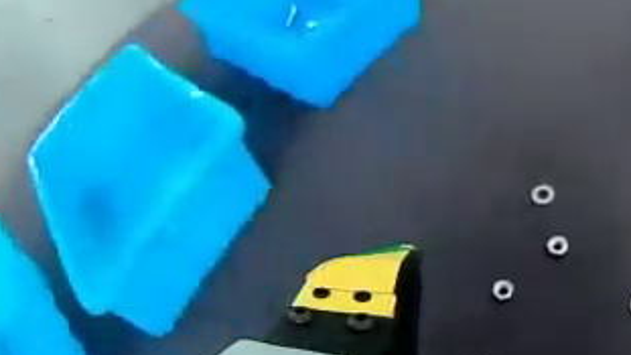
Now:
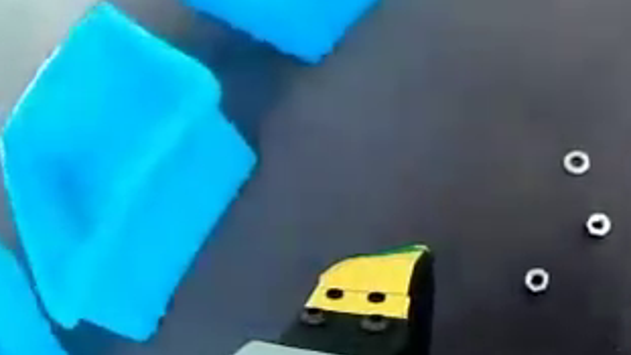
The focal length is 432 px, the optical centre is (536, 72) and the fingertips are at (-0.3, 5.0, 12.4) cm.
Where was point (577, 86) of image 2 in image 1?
[553, 130]
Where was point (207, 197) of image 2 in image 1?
[227, 218]
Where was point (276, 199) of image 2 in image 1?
[288, 221]
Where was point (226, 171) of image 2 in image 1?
[244, 196]
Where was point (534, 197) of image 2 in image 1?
[513, 224]
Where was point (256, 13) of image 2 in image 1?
[271, 63]
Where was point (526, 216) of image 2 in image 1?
[505, 239]
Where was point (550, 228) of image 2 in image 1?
[522, 249]
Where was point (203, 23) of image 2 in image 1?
[222, 69]
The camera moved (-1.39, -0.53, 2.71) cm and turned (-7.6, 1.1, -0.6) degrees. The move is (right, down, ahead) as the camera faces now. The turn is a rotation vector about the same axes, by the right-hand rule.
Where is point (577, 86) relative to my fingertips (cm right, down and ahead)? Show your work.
Match in image 1: (553, 130)
Lens distortion: small
Without the rotation = (553, 130) rotated by (7.6, -1.1, 0.6) degrees = (544, 72)
Shift in x = 544 - 577 = -33 px
Pixels from centre = 544 - 536 = 8 px
Depth = (focal length * move right - pixels from centre * move ahead) / shift = (432 * (-1.39) - 8 * 2.71) / (-33) = (-600.48 - 21.68) / (-33) = -622.16 / (-33) = 18.9 cm
Right of the camera = (x - centre x) * depth / focal length = (577 - 536) * 18.9 / 432 = 1.8 cm
Down from the camera = (y - centre y) * depth / focal length = (86 - 72) * 18.9 / 432 = 0.6 cm
From the fingertips = (right, down, depth) - fingertips = (1.8, 0.6, 18.9) - (-0.3, 5.0, 12.4) = (2.1, -4.4, 6.5) cm
Would the fingertips close on that exact spot? no
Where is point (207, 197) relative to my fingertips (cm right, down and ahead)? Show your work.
Match in image 1: (227, 218)
Lens distortion: too large to triangulate
Depth ~ 13.0 cm
Right of the camera ~ -13.1 cm
Down from the camera ~ 5.0 cm
From the fingertips = (right, down, depth) - fingertips = (-13.1, 5.0, 13.0) - (-0.3, 5.0, 12.4) = (-12.8, 0.0, 0.6) cm
Would the fingertips close on that exact spot? no
